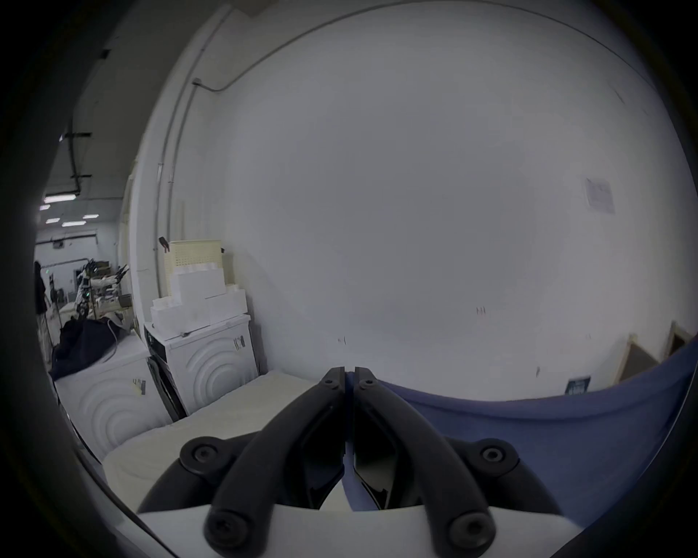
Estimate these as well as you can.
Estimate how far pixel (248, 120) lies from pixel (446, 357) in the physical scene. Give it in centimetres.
198.6 cm
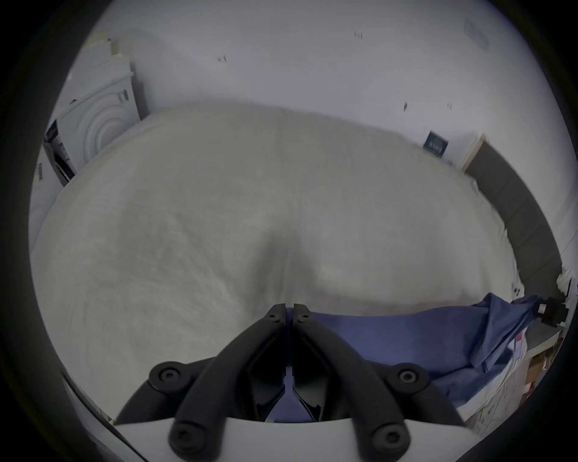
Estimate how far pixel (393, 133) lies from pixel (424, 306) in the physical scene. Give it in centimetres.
87.9 cm
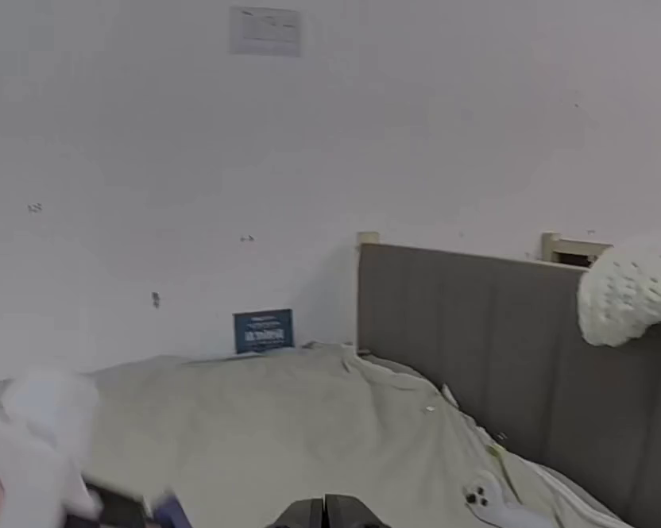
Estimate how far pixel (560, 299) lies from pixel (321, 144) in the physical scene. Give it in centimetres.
94.4 cm
